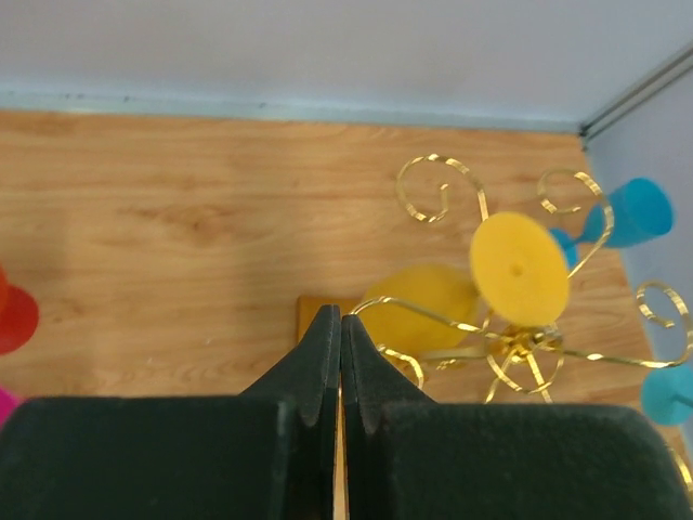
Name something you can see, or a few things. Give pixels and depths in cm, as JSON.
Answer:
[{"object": "rack", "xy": [671, 321], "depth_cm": 78.6}]

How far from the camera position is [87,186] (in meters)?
0.532

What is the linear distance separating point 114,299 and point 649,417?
0.609 metres

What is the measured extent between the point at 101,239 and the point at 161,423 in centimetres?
55.3

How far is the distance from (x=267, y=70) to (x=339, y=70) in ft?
0.313

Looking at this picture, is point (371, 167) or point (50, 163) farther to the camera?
point (371, 167)

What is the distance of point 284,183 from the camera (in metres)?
0.619

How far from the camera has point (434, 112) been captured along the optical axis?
2.473 ft

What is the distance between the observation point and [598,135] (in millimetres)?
884

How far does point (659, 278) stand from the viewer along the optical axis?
0.798m

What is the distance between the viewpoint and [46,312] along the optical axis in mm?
477

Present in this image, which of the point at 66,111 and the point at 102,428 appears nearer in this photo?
the point at 102,428

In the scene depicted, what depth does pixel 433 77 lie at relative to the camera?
0.678 meters

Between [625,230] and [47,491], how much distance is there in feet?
2.255

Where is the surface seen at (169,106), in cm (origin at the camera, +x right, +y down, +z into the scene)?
(-23.2, -20.1, 60.9)

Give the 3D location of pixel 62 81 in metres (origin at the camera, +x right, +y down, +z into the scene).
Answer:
(-0.341, -0.213, 0.552)

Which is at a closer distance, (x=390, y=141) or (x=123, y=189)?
(x=123, y=189)

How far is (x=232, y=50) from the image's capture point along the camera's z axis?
0.558 m
